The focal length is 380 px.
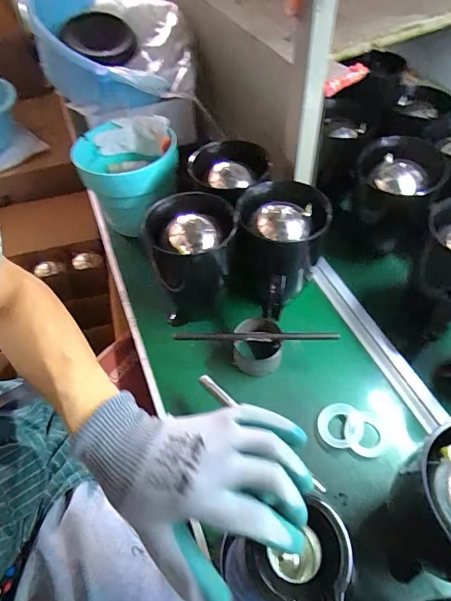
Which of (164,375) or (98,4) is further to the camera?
(98,4)

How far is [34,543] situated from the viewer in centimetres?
39.4

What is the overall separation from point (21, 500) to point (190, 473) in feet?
0.82

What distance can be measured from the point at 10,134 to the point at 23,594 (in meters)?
1.40

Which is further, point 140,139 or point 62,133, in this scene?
point 62,133

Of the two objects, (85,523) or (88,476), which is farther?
(88,476)

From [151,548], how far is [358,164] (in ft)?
2.19

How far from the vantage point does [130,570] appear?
0.37 meters

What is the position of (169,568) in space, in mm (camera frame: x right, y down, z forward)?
(-39, 186, 262)

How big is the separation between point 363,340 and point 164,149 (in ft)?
1.67

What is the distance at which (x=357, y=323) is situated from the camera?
2.044 ft

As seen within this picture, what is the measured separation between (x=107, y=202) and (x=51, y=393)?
480mm

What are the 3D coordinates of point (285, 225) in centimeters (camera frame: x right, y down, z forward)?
(8.7, -10.8, 54.8)

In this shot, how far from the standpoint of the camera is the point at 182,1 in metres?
0.96

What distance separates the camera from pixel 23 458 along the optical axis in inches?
16.62

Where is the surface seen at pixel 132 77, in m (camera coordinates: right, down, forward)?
(-0.197, -0.470, 0.801)

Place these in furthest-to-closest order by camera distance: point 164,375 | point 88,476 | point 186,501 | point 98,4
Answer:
point 98,4
point 164,375
point 88,476
point 186,501

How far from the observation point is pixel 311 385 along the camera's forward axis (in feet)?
1.95

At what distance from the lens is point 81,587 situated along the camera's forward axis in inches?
14.18

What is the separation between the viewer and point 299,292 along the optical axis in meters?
0.66

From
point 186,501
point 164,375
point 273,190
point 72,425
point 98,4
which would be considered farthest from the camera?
point 98,4

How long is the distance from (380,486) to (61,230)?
1094 mm

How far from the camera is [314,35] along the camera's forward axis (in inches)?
20.16
